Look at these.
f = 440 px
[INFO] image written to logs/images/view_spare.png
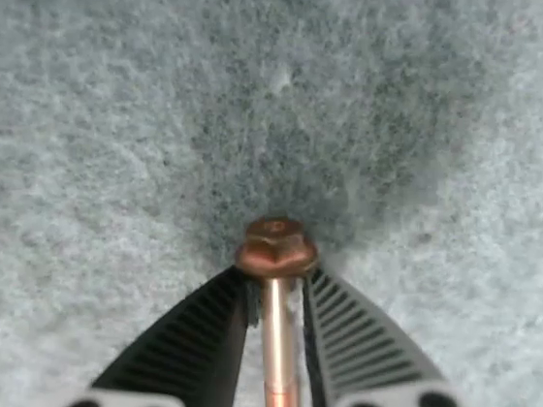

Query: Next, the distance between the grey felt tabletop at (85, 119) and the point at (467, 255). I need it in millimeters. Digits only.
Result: 111
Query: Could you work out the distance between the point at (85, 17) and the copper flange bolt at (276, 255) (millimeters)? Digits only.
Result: 69
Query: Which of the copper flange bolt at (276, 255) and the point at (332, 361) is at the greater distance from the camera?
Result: copper flange bolt at (276, 255)
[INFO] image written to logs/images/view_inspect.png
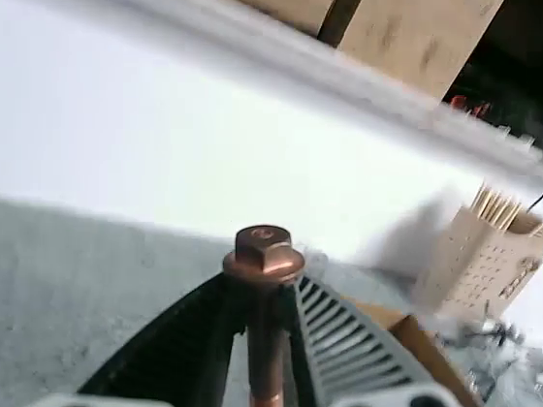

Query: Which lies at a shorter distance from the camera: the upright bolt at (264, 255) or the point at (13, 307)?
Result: upright bolt at (264, 255)
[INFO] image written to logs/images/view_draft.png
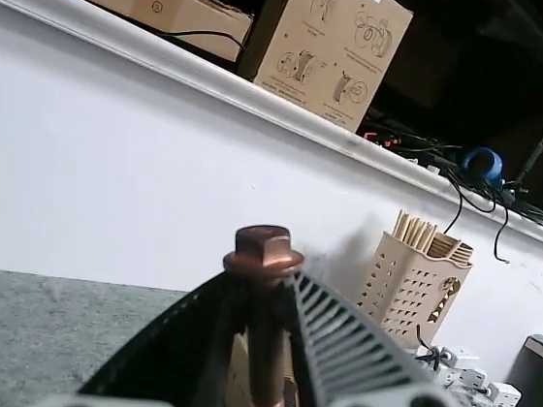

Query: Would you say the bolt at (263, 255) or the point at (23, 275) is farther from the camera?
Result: point at (23, 275)
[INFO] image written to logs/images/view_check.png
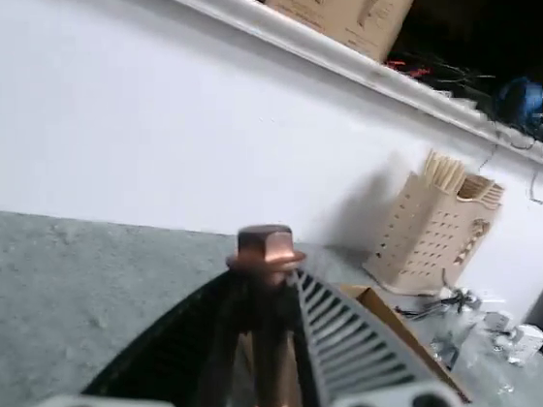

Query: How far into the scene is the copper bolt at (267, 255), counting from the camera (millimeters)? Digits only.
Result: 119
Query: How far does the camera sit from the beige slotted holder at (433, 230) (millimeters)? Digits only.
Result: 547
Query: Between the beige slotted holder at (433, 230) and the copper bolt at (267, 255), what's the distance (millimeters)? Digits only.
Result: 475
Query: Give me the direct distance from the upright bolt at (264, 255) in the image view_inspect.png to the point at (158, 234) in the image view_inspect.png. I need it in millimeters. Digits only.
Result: 408
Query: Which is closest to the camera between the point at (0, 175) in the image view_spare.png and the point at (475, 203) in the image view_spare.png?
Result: point at (0, 175) in the image view_spare.png
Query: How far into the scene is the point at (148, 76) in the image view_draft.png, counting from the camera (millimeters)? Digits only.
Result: 432
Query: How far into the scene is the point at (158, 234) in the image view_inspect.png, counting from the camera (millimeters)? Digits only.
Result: 507
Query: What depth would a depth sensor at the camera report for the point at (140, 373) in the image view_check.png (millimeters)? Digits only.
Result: 85
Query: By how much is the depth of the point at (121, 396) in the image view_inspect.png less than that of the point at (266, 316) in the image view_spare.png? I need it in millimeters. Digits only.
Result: 36
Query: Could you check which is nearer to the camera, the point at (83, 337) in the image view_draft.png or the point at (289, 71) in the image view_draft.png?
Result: point at (83, 337) in the image view_draft.png
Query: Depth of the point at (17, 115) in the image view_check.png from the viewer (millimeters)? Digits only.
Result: 383
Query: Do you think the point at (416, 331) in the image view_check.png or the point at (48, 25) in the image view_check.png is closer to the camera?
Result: point at (48, 25) in the image view_check.png
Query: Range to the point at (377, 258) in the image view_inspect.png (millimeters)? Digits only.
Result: 672
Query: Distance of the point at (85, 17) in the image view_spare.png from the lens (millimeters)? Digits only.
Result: 97
